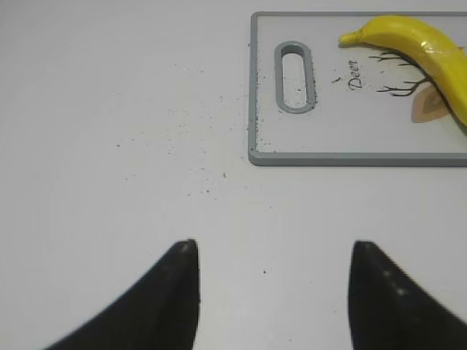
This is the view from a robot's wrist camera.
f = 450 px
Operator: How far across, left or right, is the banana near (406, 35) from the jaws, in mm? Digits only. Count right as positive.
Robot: 142
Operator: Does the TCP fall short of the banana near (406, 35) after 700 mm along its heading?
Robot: No.
